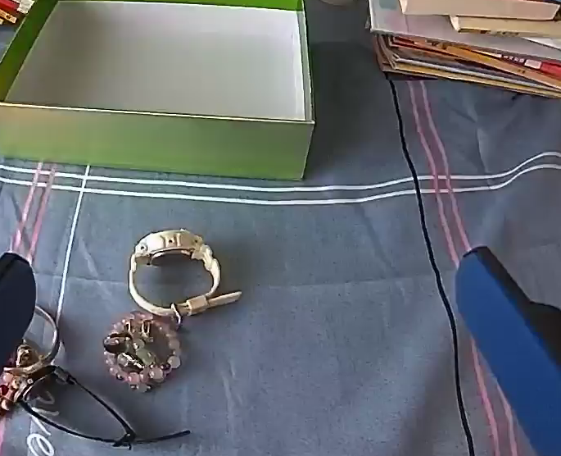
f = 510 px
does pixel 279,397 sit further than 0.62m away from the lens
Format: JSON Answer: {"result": false}
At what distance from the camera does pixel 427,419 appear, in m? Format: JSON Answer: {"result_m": 0.332}
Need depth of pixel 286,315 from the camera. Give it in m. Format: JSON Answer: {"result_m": 0.370}
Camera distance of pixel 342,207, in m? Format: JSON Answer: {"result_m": 0.426}
